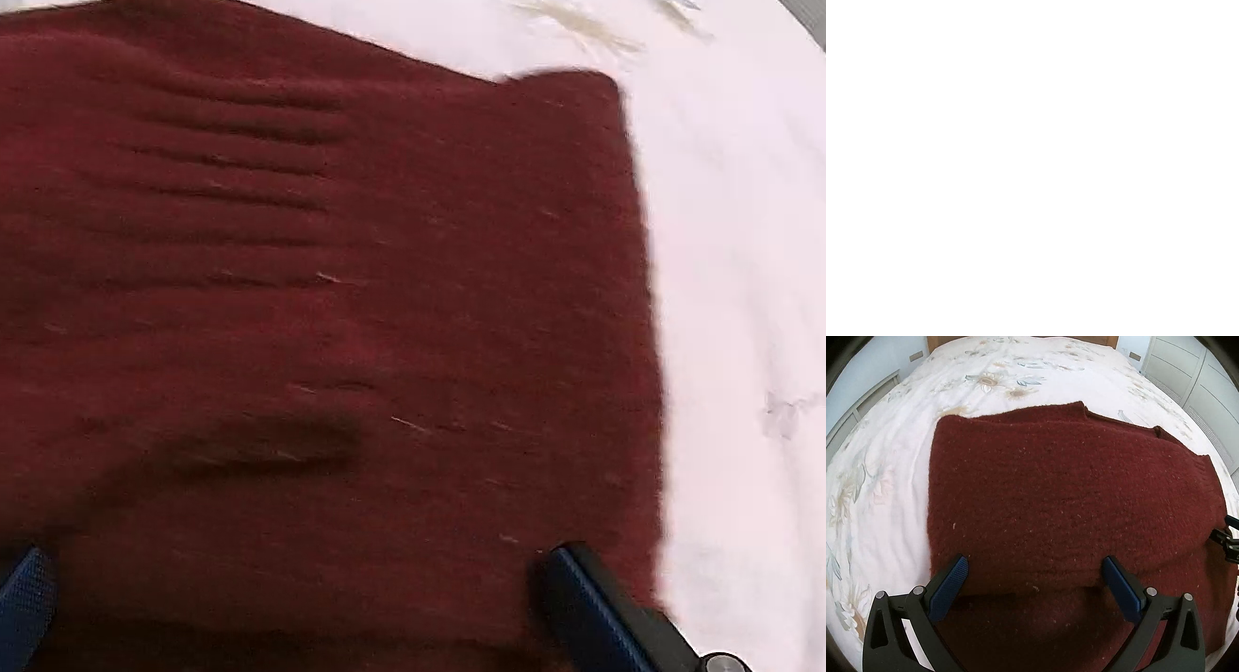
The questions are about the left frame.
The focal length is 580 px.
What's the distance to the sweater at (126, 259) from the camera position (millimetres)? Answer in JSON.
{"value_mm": 114}
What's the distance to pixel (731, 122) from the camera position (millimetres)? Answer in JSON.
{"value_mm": 253}
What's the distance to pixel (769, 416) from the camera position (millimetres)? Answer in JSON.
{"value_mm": 165}
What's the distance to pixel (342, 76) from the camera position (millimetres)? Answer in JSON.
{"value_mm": 158}
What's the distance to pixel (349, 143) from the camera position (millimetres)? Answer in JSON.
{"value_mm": 146}
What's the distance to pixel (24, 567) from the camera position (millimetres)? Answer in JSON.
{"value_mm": 77}
